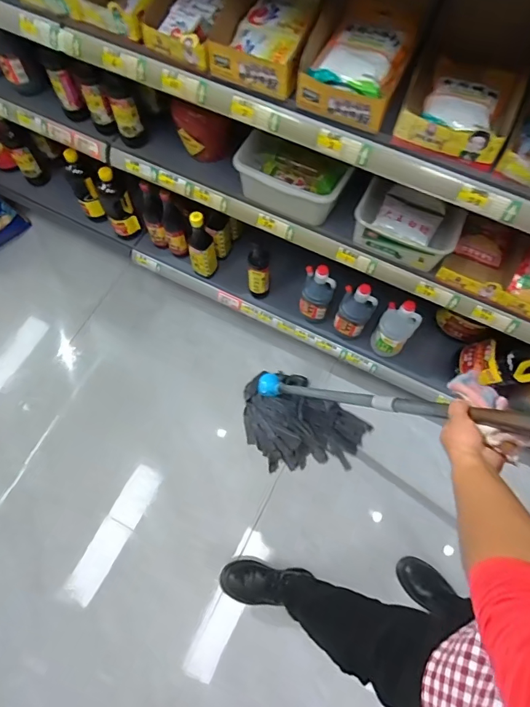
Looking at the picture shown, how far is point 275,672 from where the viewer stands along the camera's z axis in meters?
1.07

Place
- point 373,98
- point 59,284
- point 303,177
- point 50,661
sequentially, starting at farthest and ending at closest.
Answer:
point 59,284, point 50,661, point 303,177, point 373,98

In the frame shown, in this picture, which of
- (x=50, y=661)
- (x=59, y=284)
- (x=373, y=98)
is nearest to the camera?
(x=373, y=98)

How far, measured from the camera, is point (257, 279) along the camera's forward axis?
46.46 inches

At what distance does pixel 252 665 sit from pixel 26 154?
158.7cm

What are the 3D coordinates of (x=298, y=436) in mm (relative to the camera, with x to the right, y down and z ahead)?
(97, 241, 1232)

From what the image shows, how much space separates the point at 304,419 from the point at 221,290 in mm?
459

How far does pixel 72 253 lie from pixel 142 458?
79.6 cm

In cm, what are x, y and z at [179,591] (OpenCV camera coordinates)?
(-22.2, 61.9, 111.2)

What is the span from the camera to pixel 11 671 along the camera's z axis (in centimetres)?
103.6

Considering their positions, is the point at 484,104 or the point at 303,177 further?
the point at 303,177

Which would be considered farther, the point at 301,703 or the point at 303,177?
the point at 301,703

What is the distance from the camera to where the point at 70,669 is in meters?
1.04

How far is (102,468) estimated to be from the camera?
124.5 cm

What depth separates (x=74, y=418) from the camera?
1.28m

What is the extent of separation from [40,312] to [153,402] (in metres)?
0.57

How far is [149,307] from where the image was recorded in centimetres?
133.3

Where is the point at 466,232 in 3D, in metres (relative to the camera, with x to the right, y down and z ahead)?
(0.438, -0.264, 0.926)

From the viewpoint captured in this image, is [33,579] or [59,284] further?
[59,284]

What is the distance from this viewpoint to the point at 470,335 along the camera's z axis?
45.11 inches

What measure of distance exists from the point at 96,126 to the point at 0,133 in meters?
0.48

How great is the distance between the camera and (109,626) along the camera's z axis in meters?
1.08

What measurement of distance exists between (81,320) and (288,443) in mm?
885
